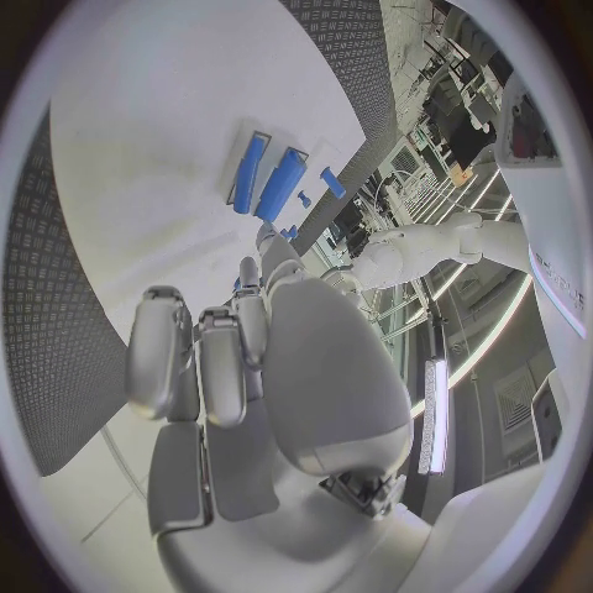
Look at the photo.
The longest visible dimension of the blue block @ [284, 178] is 0.06 m.
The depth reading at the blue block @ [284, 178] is 0.14 m.
